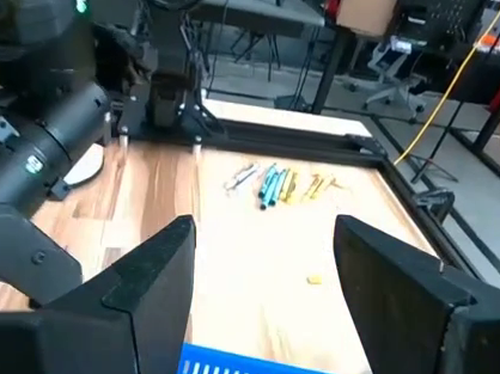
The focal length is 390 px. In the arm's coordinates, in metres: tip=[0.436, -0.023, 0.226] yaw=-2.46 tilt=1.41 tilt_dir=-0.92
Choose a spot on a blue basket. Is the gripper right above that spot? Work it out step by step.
Blue basket: pixel (206, 363)
Where the gripper would land: below the image
Offset right in the image: about 0.008 m
Offset up in the image: about 0.078 m
Image right, in the arm's axes = (cos(yaw), sin(yaw)) = (cos(-2.46), sin(-2.46)) = (-0.777, -0.630)
Image up, in the arm's axes = (-sin(yaw), cos(yaw)) = (0.630, -0.777)
Move = offset right * image right + offset up * image up = 0.008 * (-0.777, -0.630) + 0.078 * (0.630, -0.777) = (0.043, -0.066) m
New position = tip + move = (0.436, -0.023) + (0.043, -0.066) = (0.479, -0.089) m
Length of the move = sqrt(0.043^2 + (-0.066)^2) = 0.079 m
Lined up (within 0.02 m)? 0.079 >= 0.02, so no
